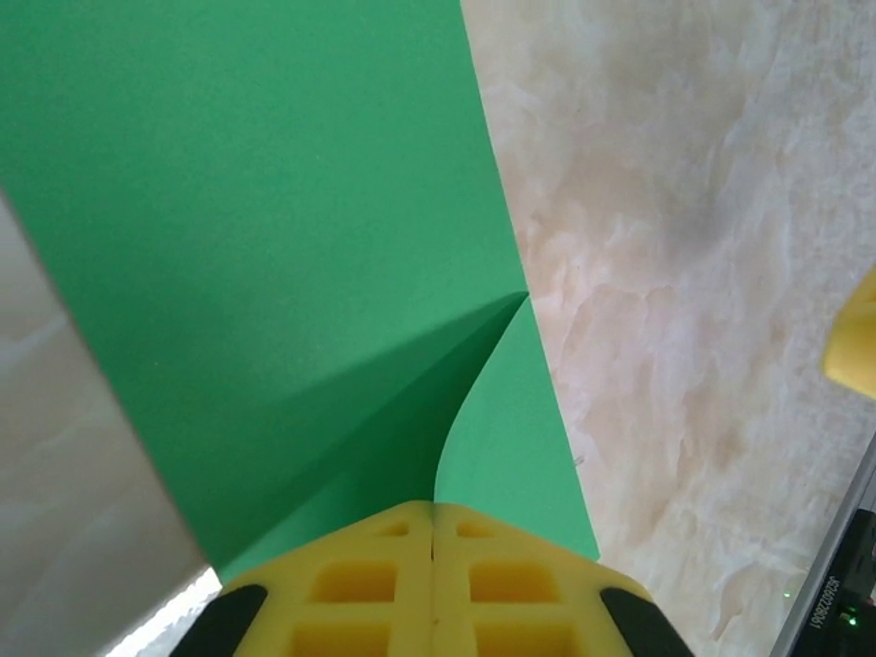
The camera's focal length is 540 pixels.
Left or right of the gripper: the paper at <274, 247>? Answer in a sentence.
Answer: Relative to the gripper, the paper at <274, 247> is on the left.
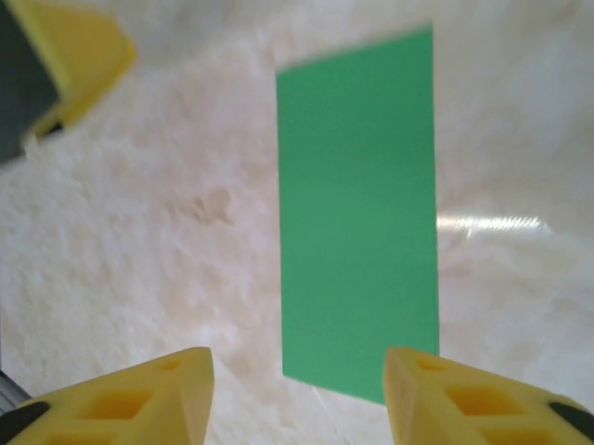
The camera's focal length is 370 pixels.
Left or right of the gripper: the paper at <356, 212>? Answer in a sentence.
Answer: Relative to the gripper, the paper at <356, 212> is on the right.
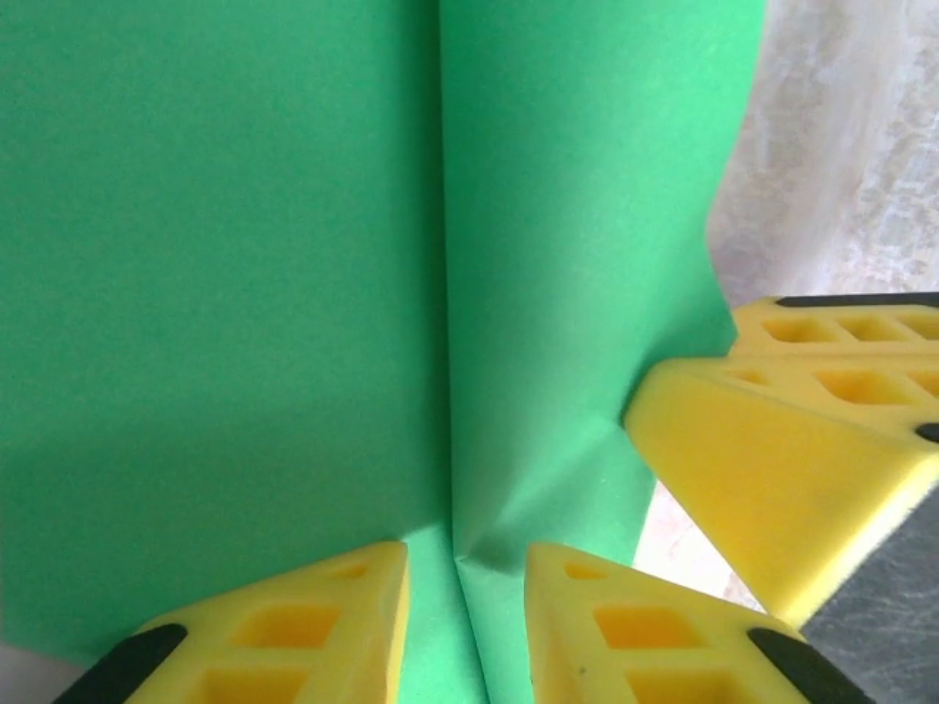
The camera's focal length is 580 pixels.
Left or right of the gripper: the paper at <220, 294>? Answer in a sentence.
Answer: Relative to the gripper, the paper at <220, 294> is on the left.
